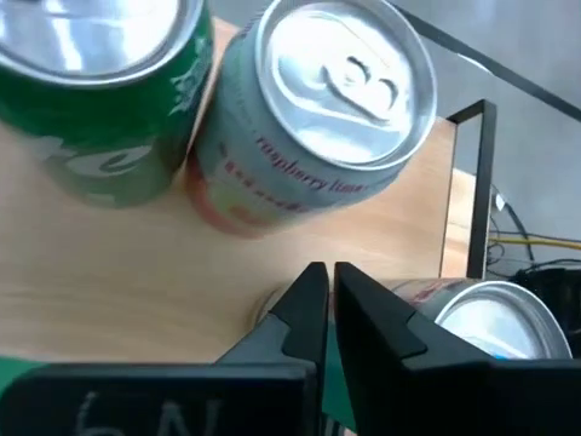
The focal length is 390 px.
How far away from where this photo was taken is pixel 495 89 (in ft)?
5.694

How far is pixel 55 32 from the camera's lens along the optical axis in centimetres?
7.9

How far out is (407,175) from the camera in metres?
0.258

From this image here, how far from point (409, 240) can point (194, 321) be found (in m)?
0.140

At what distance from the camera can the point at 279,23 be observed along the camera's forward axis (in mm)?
101

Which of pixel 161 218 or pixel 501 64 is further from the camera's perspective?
pixel 501 64

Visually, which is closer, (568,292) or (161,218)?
(161,218)

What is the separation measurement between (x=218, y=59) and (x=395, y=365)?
0.654 feet

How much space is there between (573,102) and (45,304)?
2416 millimetres

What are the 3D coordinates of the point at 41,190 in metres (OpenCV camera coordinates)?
(-0.114, -0.012, 0.182)

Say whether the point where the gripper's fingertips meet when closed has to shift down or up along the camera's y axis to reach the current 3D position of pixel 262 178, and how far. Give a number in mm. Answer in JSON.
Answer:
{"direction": "up", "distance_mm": 29}

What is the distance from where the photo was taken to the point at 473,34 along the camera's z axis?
5.682ft

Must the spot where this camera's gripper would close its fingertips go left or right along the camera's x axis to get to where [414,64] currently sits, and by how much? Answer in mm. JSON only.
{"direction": "right", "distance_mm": 24}

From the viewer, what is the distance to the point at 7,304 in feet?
0.567

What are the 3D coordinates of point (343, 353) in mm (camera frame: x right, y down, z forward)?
(12, 32, 93)

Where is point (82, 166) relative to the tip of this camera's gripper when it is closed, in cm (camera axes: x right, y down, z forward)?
(-7.4, -3.3, 0.7)

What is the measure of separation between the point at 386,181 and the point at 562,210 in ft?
6.852

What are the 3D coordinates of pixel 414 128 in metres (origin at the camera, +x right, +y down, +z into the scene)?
(0.036, -0.026, 0.113)

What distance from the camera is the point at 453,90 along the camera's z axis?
164.0 cm

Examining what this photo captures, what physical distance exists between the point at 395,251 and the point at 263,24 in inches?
7.02

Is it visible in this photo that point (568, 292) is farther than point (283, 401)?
Yes

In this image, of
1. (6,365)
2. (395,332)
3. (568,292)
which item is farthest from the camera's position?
(568,292)

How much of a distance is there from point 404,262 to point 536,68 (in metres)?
2.110

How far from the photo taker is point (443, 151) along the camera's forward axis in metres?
0.273

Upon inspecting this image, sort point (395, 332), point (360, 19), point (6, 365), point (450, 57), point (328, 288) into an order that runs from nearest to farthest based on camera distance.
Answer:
1. point (395, 332)
2. point (328, 288)
3. point (360, 19)
4. point (6, 365)
5. point (450, 57)

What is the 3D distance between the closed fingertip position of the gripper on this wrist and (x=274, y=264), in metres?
0.110

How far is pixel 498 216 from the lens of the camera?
1639 millimetres
